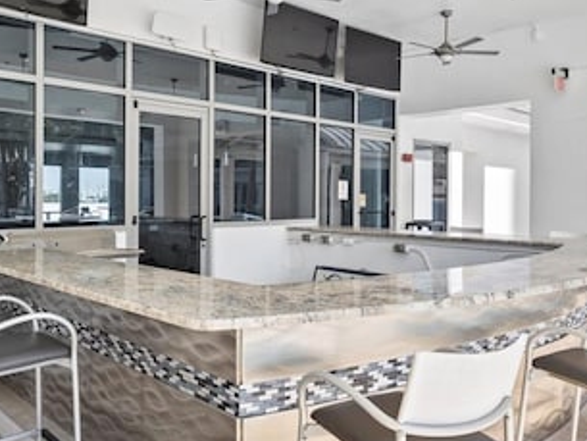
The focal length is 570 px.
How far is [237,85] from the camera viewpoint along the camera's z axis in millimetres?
6417

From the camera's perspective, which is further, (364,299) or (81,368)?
(81,368)

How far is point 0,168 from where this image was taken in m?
4.56

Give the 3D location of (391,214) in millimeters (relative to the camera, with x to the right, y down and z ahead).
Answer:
(1437, -91, 8500)

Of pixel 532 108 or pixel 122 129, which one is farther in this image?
pixel 532 108

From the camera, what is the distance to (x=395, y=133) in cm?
848

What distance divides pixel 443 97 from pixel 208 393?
22.3 feet

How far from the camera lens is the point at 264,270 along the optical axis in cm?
629

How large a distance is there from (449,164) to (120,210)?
7.39 meters

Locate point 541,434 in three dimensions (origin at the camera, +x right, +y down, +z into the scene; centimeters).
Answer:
(123, 106, 291)

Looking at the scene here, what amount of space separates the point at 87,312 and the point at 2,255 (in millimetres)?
1008

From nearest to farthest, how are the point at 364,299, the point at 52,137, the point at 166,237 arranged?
the point at 364,299
the point at 52,137
the point at 166,237

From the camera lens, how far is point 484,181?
12.3m

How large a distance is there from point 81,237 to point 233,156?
205 cm

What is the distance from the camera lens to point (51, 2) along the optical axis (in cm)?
456

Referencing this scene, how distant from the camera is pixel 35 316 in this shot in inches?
81.9

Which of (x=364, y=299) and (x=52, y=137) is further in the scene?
(x=52, y=137)

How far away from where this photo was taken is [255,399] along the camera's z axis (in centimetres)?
191

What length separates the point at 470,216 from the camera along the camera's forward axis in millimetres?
12172

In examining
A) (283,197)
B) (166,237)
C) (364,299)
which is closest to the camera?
(364,299)

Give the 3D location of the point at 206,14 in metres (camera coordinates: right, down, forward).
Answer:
(-0.92, -2.18, 5.99)

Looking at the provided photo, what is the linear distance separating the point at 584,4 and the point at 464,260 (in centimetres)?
384

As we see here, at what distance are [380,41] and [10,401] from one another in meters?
6.25
